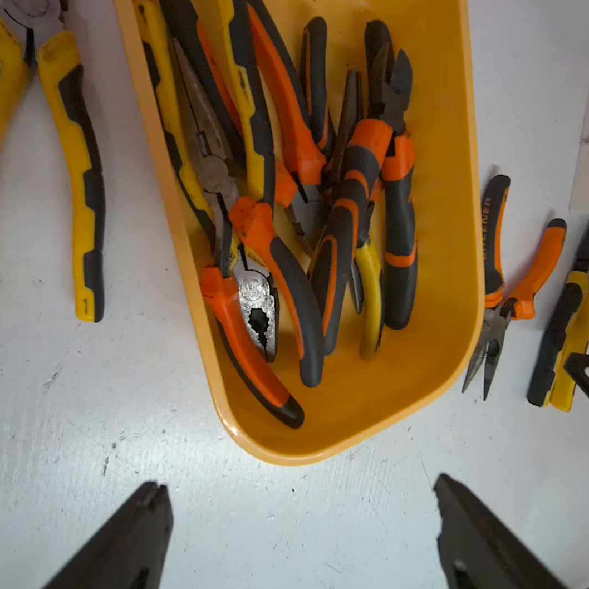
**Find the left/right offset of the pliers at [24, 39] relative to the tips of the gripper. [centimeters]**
left 11.2 centimeters

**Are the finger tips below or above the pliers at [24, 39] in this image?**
below

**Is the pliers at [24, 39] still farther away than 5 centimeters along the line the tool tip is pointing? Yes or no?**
yes

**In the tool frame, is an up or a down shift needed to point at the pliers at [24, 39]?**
up

